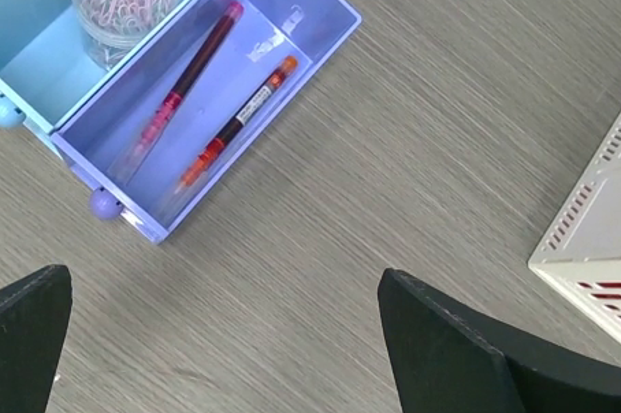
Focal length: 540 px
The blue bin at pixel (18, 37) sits 317 mm from the camera.
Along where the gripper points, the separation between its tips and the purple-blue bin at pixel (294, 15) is 231 mm.
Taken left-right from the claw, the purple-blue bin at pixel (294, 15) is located 41 mm right.
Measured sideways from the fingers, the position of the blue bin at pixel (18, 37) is 125 mm left.
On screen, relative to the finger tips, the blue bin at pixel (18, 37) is higher.
